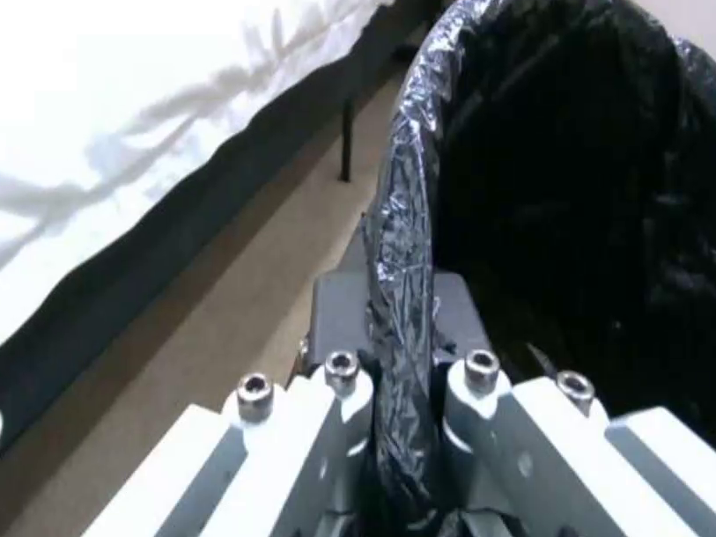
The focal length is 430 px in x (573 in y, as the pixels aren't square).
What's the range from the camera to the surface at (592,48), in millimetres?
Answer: 166 millimetres.
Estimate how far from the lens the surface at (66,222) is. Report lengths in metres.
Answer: 0.30 metres.
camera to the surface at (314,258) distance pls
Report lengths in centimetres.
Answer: 90 centimetres.
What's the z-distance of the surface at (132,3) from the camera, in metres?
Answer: 0.31 metres.
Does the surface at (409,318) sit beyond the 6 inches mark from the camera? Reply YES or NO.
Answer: NO.
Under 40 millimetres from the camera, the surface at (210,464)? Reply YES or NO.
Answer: NO.
